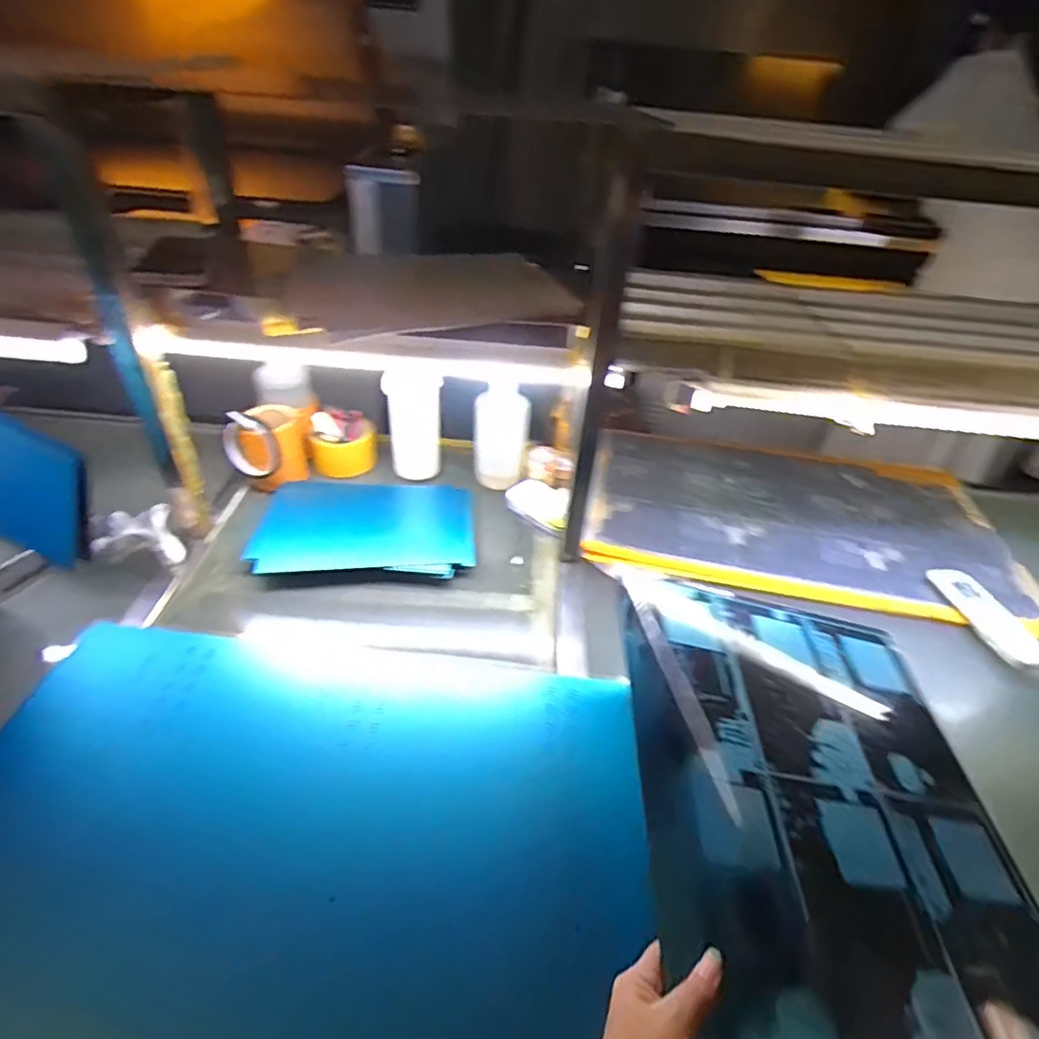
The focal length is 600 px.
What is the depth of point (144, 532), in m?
0.685
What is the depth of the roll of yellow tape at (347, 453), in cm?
94.5
